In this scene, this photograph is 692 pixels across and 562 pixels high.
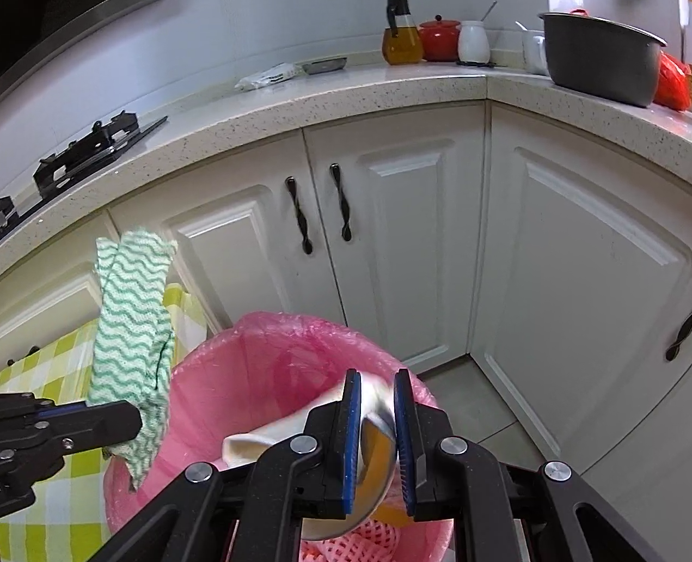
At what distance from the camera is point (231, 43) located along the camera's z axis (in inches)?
28.07

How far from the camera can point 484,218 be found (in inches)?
22.89

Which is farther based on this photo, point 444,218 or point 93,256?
point 444,218

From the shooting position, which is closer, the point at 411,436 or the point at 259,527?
the point at 259,527

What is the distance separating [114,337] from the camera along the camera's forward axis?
0.132 meters

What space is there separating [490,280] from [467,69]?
0.419 metres

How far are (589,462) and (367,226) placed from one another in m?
0.597

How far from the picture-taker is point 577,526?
40 mm

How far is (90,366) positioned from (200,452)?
24.7 centimetres

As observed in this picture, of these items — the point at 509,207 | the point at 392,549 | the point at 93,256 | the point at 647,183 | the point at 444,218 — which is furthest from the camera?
the point at 444,218

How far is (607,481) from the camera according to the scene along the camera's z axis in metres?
0.376

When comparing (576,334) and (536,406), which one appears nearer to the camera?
(576,334)

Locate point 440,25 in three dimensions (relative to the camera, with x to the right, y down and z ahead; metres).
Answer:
(0.214, -0.636, 0.629)

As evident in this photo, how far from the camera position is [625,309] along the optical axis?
0.315 meters

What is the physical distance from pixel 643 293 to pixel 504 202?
0.287 meters

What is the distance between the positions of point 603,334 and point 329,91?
488mm

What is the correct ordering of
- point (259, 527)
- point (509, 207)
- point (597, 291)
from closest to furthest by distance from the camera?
point (259, 527) < point (597, 291) < point (509, 207)

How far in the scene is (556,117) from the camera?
0.311 meters

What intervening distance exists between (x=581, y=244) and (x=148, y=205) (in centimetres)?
58.6

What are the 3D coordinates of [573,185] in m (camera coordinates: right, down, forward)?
(0.292, -0.130, 0.353)

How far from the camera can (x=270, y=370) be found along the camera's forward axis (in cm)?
27.1

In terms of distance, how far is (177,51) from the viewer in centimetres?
67.3

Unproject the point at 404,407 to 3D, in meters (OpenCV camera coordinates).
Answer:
(0.017, 0.038, 0.095)
